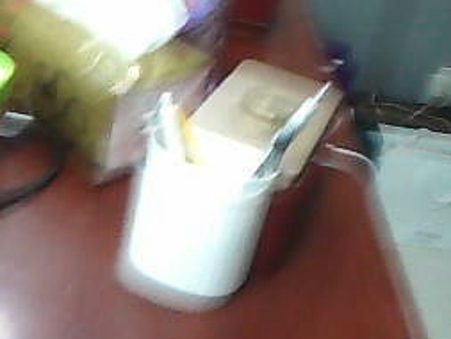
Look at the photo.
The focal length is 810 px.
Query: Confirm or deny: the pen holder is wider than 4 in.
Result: nope
